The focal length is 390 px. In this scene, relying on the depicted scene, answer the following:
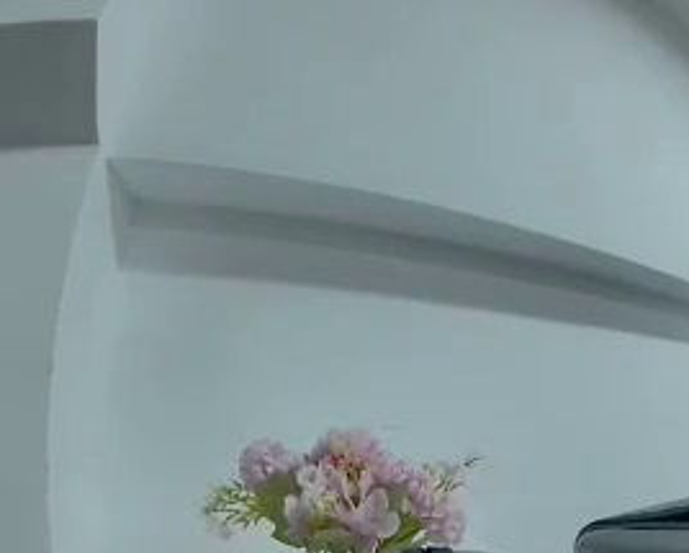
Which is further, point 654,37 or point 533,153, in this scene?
point 654,37

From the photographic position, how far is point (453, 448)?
0.754 metres

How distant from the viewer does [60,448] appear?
1.625 ft

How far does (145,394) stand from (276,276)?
34.0 cm

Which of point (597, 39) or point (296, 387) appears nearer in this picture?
point (296, 387)

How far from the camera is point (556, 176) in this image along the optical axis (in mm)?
840

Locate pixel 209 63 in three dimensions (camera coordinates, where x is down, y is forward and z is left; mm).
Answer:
(-414, 733, 263)

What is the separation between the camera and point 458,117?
32.41 inches

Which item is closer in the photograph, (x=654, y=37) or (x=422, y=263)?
(x=422, y=263)

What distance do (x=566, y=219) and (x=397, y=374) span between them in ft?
1.719

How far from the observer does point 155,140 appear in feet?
2.182

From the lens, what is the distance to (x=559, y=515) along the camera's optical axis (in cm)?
74.4

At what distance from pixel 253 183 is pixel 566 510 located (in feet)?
3.405

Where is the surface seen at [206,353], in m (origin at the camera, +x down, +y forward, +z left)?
(0.139, 0.728, 0.265)

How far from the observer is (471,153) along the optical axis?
797mm

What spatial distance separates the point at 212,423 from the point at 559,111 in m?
1.104

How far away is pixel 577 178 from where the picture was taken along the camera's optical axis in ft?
2.814
